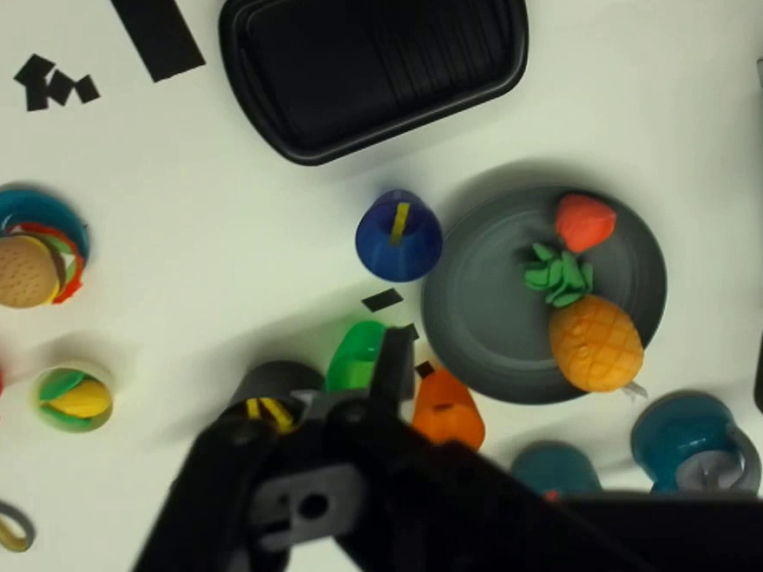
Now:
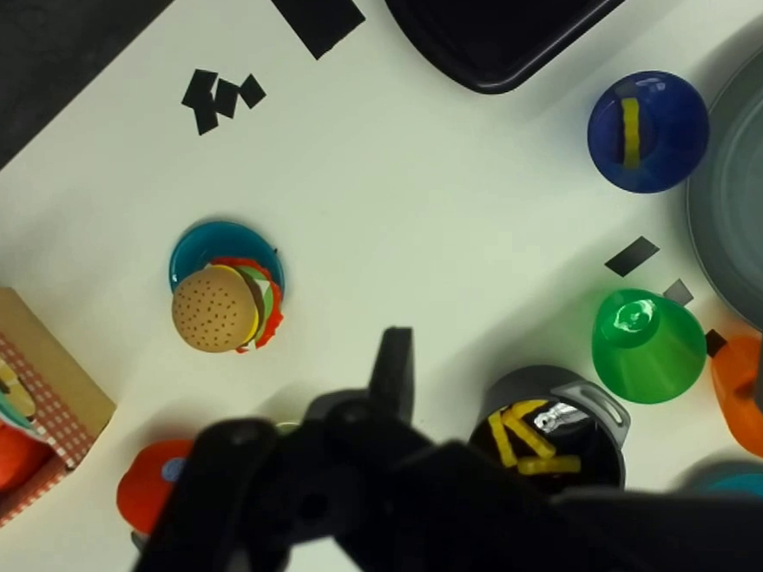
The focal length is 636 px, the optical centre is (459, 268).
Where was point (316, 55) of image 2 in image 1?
[154, 79]
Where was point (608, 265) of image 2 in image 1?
[363, 301]
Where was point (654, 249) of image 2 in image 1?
[400, 299]
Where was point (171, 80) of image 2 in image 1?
[6, 55]
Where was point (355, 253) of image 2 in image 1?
[158, 245]
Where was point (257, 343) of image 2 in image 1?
[54, 300]
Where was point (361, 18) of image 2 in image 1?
[201, 62]
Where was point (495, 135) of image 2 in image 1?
[296, 187]
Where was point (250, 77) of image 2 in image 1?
[87, 77]
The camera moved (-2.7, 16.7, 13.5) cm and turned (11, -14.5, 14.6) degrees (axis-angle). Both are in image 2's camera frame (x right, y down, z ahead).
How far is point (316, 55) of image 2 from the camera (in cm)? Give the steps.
In image 1: (154, 79)
Lens distortion: small
Corrected for the turn = (154, 79) rotated by (-11, 14.5, -14.6) degrees = (320, 270)
Shift in y = 270 - 55 = 215 px
Pixels from centre = 270 - 268 = 2 px
Depth = (focal length × move down - pixels from centre × move ahead) / shift = (636 × 16.7 - 2 × 13.5) / 215 = (10621.2 - 27) / 215 = 10594.2 / 215 = 49.3 cm
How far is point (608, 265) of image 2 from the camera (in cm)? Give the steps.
In image 1: (363, 301)
Lens distortion: small
Corrected for the turn = (363, 301) rotated by (-11, 14.5, -14.6) degrees = (551, 428)
Shift in y = 428 - 265 = 163 px
Pixels from centre = 428 - 268 = 160 px
Depth = (focal length × move down - pixels from centre × move ahead) / shift = (636 × 16.7 - 160 × 13.5) / 163 = (10621.2 - 2160) / 163 = 8461.2 / 163 = 51.9 cm
